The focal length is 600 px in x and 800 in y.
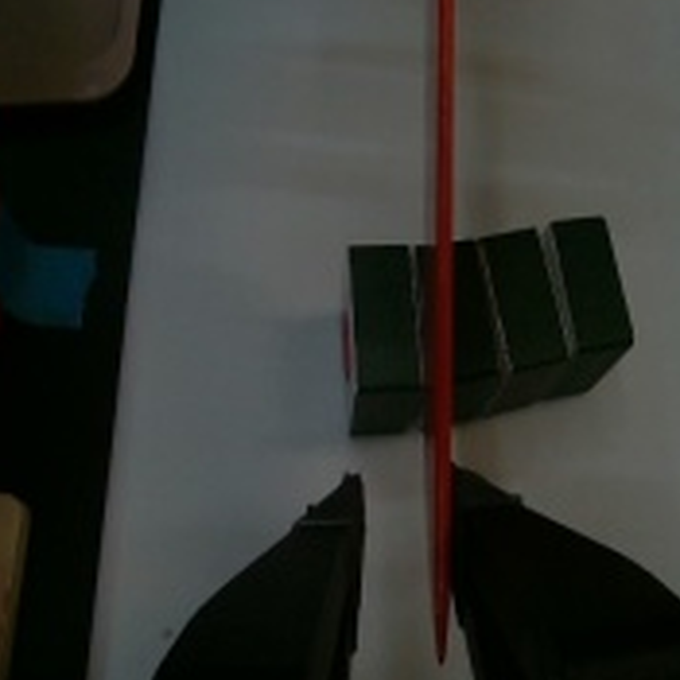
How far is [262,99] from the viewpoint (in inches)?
10.83

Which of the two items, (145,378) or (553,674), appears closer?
(553,674)

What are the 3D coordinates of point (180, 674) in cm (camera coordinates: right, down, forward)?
(-2.0, 3.1, 7.3)

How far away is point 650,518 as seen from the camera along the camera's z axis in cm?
22.3

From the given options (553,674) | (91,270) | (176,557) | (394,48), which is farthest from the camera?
(394,48)

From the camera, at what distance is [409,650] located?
8.14 inches

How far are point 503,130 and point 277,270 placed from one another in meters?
0.114

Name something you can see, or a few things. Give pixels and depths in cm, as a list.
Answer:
- white board [277, 134]: 27.0 cm

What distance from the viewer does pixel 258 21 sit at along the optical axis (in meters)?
0.288

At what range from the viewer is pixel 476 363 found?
20.1cm

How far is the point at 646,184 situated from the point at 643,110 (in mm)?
31

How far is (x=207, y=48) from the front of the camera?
0.282m

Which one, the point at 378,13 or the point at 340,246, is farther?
the point at 378,13

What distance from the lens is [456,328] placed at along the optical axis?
20.5 cm

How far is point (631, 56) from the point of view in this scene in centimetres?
29.0

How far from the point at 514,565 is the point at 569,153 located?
21.8cm

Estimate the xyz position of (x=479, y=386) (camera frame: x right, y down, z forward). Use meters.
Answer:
(0.049, 0.012, 0.206)
